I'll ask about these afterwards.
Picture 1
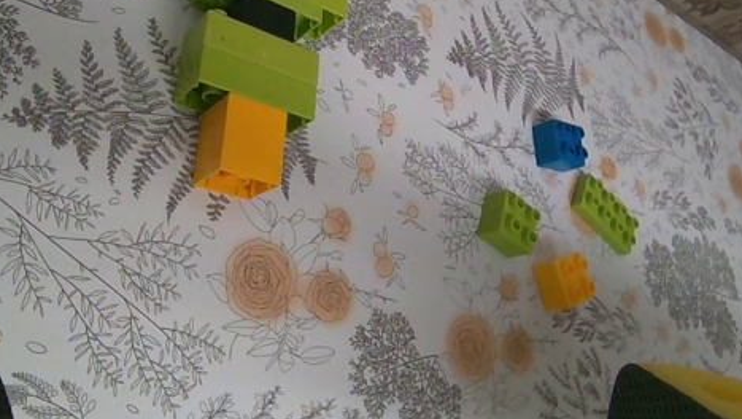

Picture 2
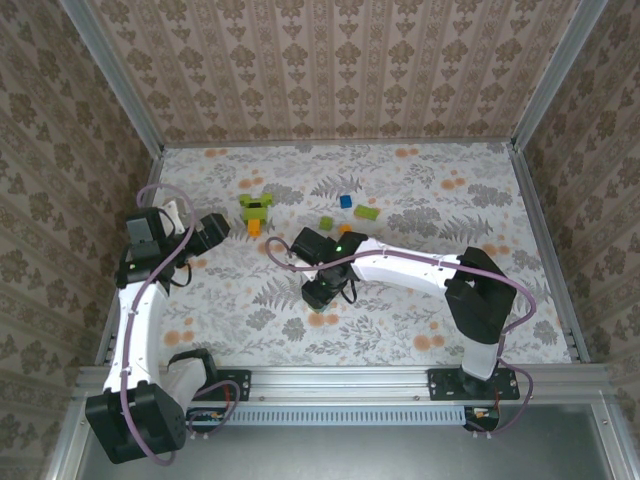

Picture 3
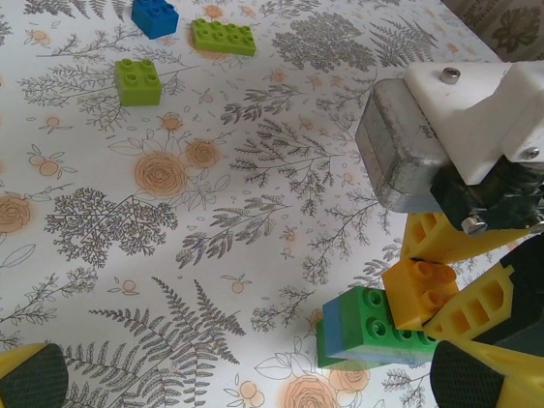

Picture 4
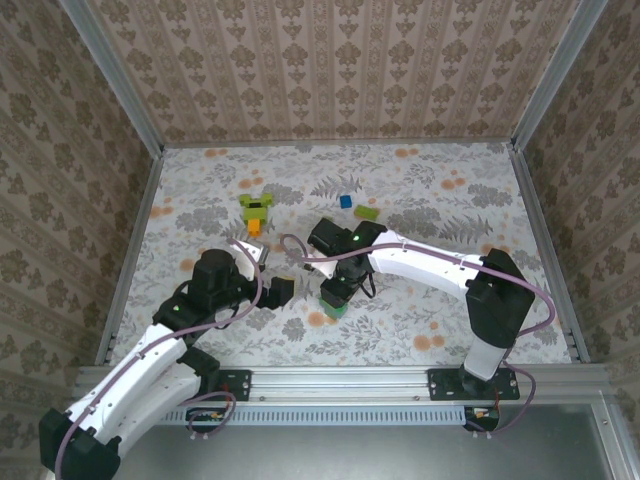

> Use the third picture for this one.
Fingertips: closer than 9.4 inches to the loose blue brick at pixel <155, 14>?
No.
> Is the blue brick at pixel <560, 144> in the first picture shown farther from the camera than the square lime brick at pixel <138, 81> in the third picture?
Yes.
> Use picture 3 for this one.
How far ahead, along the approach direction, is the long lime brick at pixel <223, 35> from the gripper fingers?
13.7 inches.
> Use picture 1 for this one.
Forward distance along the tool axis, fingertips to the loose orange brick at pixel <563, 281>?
10.4 inches.
